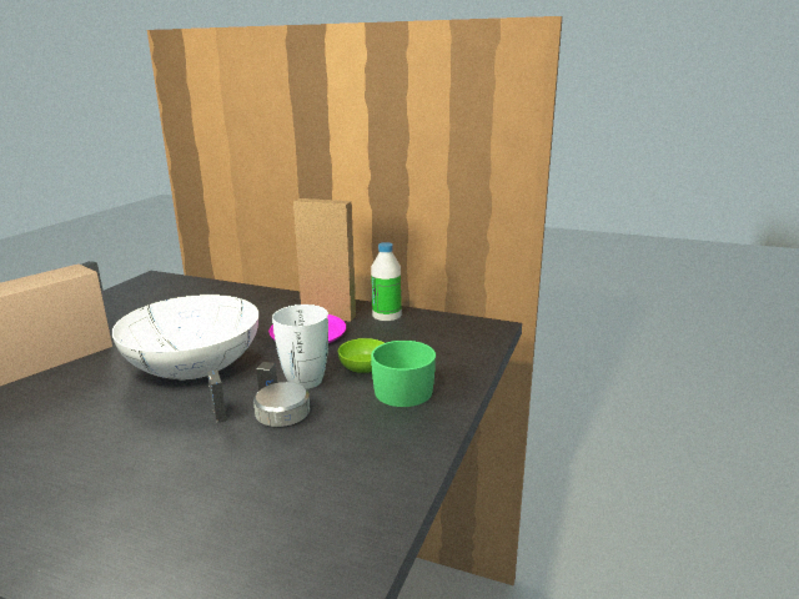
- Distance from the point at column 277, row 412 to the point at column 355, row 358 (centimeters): 24
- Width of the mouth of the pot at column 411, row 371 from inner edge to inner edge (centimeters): 10
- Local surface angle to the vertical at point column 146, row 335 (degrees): 37
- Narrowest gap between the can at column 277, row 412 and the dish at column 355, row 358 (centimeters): 11
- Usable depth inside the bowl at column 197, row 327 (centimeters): 8
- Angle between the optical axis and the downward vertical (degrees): 68
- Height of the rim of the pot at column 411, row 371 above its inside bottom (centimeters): 6
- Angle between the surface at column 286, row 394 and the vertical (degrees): 90
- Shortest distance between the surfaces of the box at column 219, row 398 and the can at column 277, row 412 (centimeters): 4
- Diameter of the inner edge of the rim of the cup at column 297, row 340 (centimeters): 9
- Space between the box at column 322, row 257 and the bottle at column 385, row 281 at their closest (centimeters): 4
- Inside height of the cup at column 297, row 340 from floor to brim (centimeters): 12
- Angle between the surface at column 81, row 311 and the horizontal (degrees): 90
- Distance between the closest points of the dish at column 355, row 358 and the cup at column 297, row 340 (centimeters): 3
